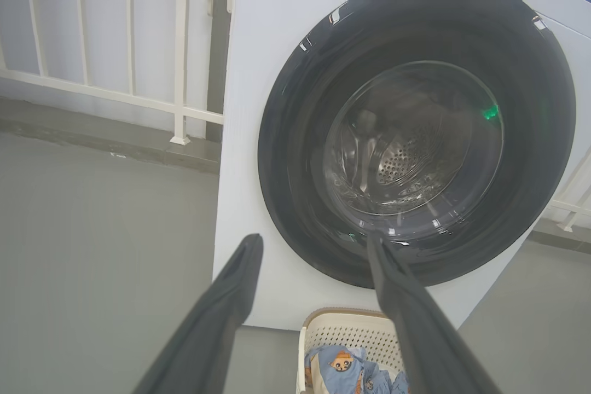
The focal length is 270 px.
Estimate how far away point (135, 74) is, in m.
1.113
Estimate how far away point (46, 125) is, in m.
1.090
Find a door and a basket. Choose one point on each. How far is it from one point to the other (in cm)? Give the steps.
Door: at (301, 180), depth ≈ 42.2 cm
Basket: at (334, 336), depth ≈ 58.5 cm
Difference across the image ≈ 32.5 cm
Depth difference = 58.5 - 42.2 = 16.3 cm
Straight-line distance = sqrt(difference across the image^2 + depth difference^2) = sqrt(32.5^2 + 16.3^2) = 36.4 cm
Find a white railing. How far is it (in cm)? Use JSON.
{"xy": [134, 99], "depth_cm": 115.1}
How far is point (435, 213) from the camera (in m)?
0.524
